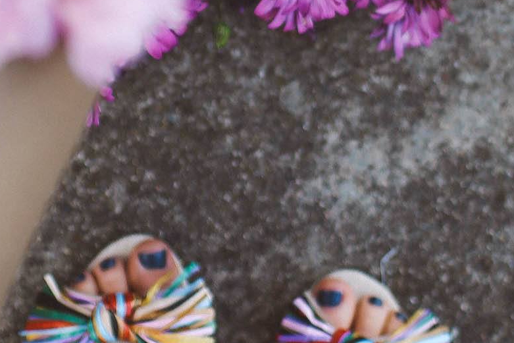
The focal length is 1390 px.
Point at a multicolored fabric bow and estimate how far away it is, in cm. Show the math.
Pixel: (127, 322)
Edge pixels: (22, 334), (213, 328)
Size in pixels = √((213 - 22)² + (334 - 328)²) = 191 px
Physical size ≈ 10.3 cm
Depth = focal length · physical size / size in pixels = 1390 · 10.3 / 191 = 75.0 cm
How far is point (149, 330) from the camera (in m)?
0.740
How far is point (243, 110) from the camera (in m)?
0.758
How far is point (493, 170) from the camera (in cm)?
75.9
